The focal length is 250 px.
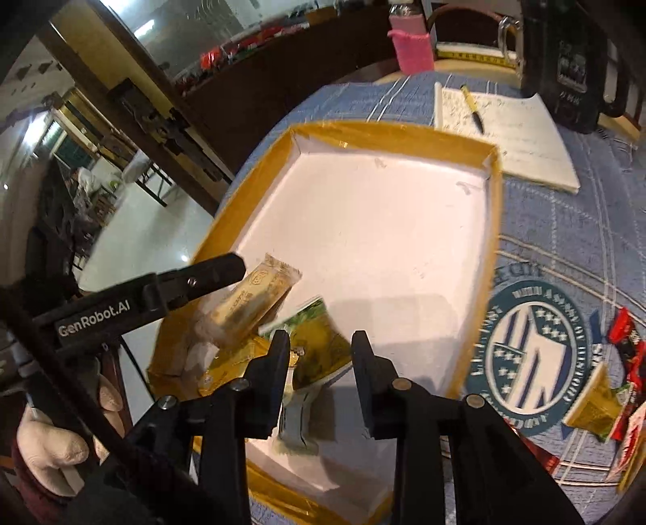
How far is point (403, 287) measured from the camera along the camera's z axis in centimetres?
17.5

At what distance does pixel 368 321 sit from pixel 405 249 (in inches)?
2.50

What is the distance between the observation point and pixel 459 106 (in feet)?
0.775

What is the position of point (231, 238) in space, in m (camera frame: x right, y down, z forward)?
(-0.089, -0.035, 0.240)

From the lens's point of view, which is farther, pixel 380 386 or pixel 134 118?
pixel 134 118

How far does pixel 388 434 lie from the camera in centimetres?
6.7

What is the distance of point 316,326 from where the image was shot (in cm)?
16.3

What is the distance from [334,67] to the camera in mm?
935

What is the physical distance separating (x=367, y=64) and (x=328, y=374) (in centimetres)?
147.6

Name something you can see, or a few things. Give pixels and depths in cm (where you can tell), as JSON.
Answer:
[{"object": "yellow packet", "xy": [234, 360], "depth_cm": 16.6}, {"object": "pale yellow bar", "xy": [259, 299], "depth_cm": 19.2}, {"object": "black appliance", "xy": [573, 65]}, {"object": "green packet", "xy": [319, 347], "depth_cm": 15.5}, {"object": "pen", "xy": [473, 108], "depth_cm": 22.3}, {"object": "pink-sleeved bottle", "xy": [409, 45]}]

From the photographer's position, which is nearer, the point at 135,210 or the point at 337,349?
the point at 337,349

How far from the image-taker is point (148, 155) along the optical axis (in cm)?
86.0

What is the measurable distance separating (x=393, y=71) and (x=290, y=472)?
67.3cm

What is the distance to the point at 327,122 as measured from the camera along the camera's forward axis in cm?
23.2

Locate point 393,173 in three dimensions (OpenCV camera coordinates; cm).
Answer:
(7.2, -9.8, 22.3)

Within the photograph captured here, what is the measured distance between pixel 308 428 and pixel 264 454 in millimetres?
46

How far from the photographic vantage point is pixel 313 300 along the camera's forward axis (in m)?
0.180

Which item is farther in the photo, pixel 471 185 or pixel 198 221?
pixel 198 221
